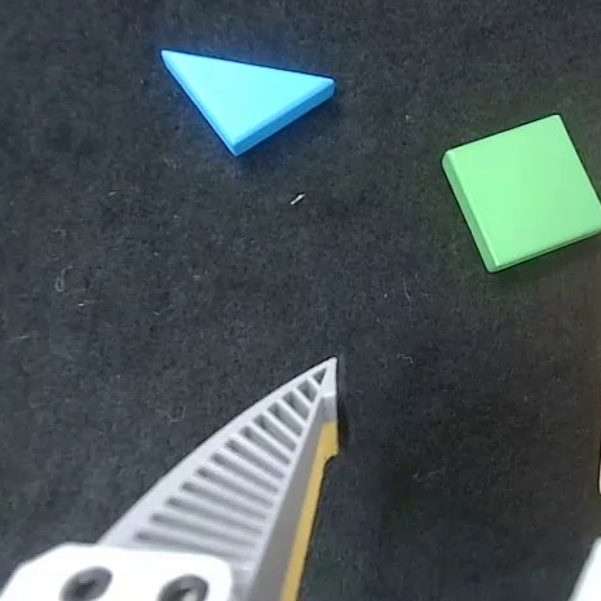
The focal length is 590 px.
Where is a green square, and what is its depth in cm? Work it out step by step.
Location: (526, 189)
Endpoints: (464, 217), (583, 166)
Apparent size = sqrt((583 - 464)^2 + (217 - 166)^2) = 129 px
Real size: about 3.6 cm
Distance = focal length * real size / apparent size = 590 * 3.6 / 129 = 16.5 cm
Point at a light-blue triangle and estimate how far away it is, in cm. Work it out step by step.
Location: (248, 96)
Endpoints: (234, 155), (249, 63)
Apparent size = sqrt((249 - 234)^2 + (155 - 63)^2) = 93 px
Real size: about 2.7 cm
Distance = focal length * real size / apparent size = 590 * 2.7 / 93 = 17.1 cm
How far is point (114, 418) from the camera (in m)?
0.147
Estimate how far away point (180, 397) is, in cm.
14.9
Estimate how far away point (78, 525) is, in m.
0.141
